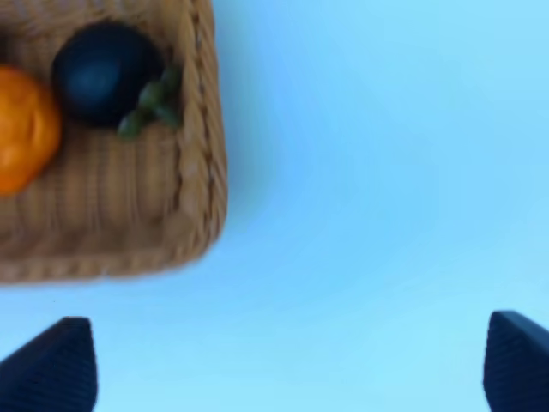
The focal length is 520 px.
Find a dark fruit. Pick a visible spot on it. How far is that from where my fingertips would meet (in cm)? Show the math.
Where the fingertips would meet: at (287, 336), depth ~ 12.0 cm
Dark fruit: at (105, 74), depth ~ 28.9 cm
Forward = object depth - fingertip depth = 28.9 - 12.0 = 16.9 cm
Right of the fingertips ~ -9.6 cm
Down from the fingertips ~ -10.3 cm
Total distance = sqrt(forward**2 + right**2 + down**2) = sqrt(16.9**2 + (-9.6)**2 + (-10.3)**2) = 22.0 cm
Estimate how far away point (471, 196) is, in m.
0.338
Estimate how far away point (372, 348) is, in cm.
33.2
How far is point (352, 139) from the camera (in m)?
0.342
